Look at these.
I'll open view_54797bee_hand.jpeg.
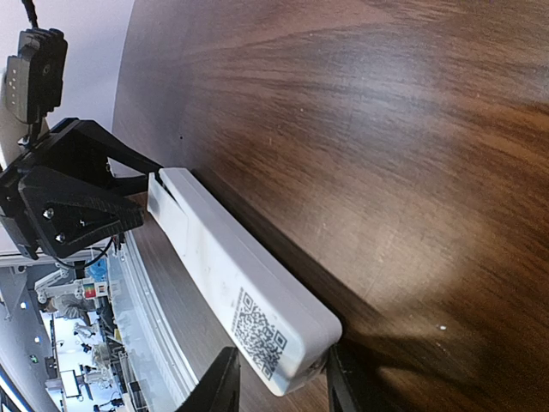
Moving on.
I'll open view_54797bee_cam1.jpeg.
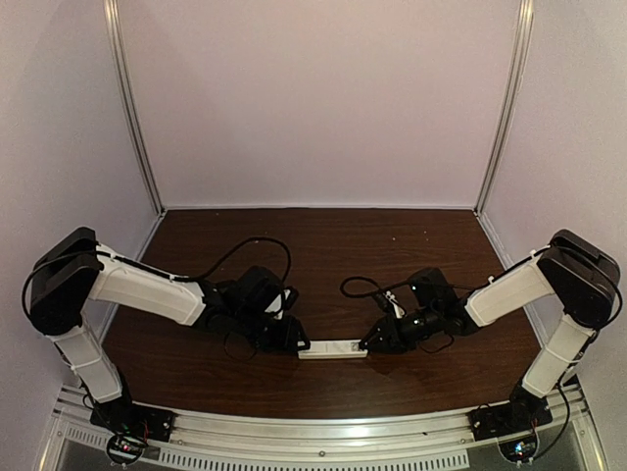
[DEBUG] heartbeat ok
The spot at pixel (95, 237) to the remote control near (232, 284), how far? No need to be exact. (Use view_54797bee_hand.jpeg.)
About 12 cm
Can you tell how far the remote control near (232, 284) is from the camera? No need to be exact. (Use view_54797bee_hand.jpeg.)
About 11 cm
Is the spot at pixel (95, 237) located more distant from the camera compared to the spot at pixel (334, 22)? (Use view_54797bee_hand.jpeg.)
Yes
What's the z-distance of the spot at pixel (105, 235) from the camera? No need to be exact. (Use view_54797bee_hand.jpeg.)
About 16 cm
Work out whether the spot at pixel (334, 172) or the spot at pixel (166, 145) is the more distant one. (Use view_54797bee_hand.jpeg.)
The spot at pixel (166, 145)
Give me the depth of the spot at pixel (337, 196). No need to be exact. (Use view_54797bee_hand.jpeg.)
About 9 cm
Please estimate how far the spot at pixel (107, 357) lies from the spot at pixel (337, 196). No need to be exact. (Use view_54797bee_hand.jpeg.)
About 370 cm
